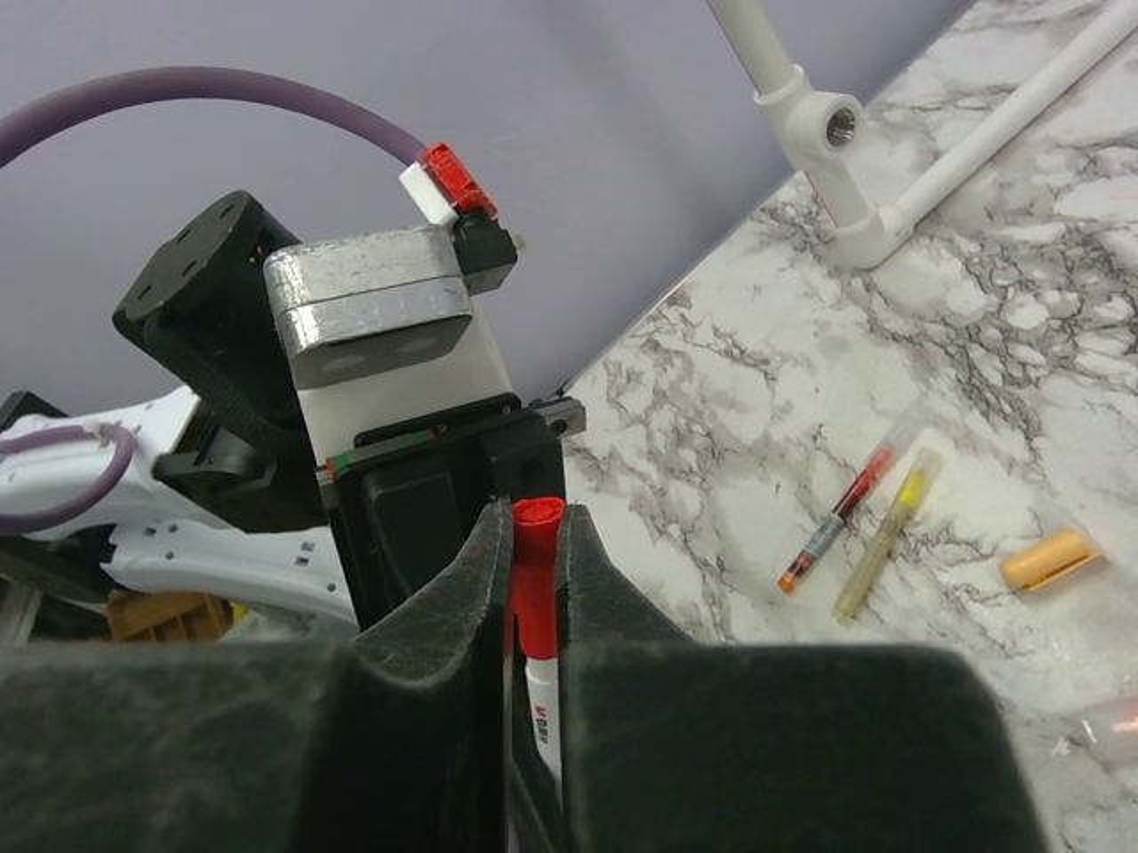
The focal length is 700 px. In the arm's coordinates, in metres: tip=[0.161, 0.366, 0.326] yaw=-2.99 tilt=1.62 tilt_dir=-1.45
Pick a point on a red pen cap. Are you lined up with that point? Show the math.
Red pen cap: pixel (539, 514)
Going straight down, the gripper lands at: (547, 522)
Gap right in the image ≈ 0.002 m
Gap up in the image ≈ -0.001 m
Image right, in the arm's axes = (cos(yaw), sin(yaw)) = (cos(-2.99), sin(-2.99)) = (-0.989, -0.151)
Image up, in the arm's axes = (-sin(yaw), cos(yaw)) = (0.151, -0.989)
Move = gap right * image right + gap up * image up = 0.002 * (-0.989, -0.151) + (-0.001) * (0.151, -0.989) = (-0.002, 0.001) m
Goal = tip + move = (0.161, 0.366) + (-0.002, 0.001) = (0.159, 0.367) m
Distance to move = sqrt((-0.002)^2 + 0.001^2) = 0.002 m
Lined up (within 0.02 m)? 0.002 < 0.02, so yes
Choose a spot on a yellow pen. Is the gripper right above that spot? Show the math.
Yellow pen: pixel (927, 466)
Going straight down, the gripper lands at: (547, 522)
Gap right in the image ≈ 0.063 m
Gap up in the image ≈ 0.193 m
Image right, in the arm's axes = (cos(yaw), sin(yaw)) = (cos(-2.99), sin(-2.99)) = (-0.989, -0.151)
Image up, in the arm's axes = (-sin(yaw), cos(yaw)) = (0.151, -0.989)
Move = gap right * image right + gap up * image up = 0.063 * (-0.989, -0.151) + 0.193 * (0.151, -0.989) = (-0.033, -0.200) m
Goal = tip + move = (0.161, 0.366) + (-0.033, -0.200) = (0.128, 0.166) m
Distance to move = sqrt((-0.033)^2 + (-0.200)^2) = 0.203 m
Lined up (within 0.02 m)? 0.203 >= 0.02, so no
